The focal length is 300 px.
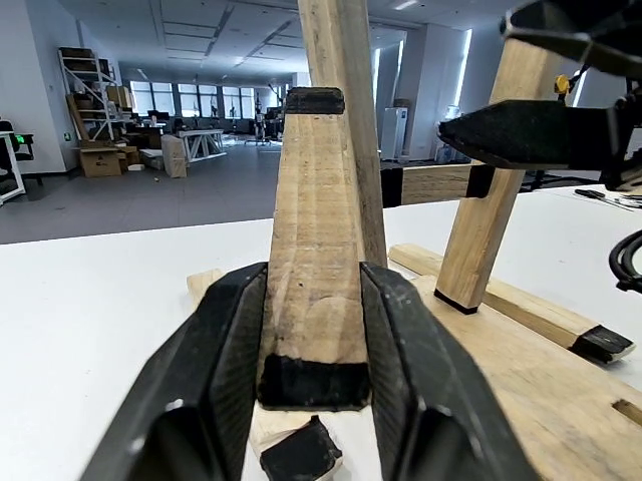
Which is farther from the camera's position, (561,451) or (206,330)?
(561,451)

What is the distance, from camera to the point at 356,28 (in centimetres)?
15.0

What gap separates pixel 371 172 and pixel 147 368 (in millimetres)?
139

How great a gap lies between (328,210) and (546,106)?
0.10 metres

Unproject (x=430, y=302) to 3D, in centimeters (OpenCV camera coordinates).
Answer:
(10.1, 4.3, 28.2)

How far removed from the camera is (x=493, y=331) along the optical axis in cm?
24.5

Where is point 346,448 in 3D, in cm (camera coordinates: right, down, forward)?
(1.4, 11.2, 17.7)

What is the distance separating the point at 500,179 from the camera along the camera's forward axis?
0.718ft

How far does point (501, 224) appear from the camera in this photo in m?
0.23

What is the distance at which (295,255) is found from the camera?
0.315 feet

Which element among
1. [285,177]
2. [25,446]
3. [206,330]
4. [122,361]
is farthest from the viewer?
[122,361]

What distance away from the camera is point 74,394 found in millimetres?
203

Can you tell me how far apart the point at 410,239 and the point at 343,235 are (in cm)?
41.7

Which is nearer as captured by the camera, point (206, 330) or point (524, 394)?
point (206, 330)

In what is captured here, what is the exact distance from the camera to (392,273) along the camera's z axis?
0.293 ft

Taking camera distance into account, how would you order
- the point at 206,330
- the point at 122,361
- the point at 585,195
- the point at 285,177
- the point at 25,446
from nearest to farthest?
the point at 206,330 < the point at 285,177 < the point at 25,446 < the point at 122,361 < the point at 585,195

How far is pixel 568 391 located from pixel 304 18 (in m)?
0.27

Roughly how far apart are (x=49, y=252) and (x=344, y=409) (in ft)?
1.60

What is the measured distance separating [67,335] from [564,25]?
35.6cm

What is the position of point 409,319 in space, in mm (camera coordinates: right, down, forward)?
(19, 14, 66)

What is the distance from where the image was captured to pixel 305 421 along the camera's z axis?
16.9cm

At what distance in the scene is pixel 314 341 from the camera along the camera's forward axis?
0.269 feet

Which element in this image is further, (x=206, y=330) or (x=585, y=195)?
(x=585, y=195)
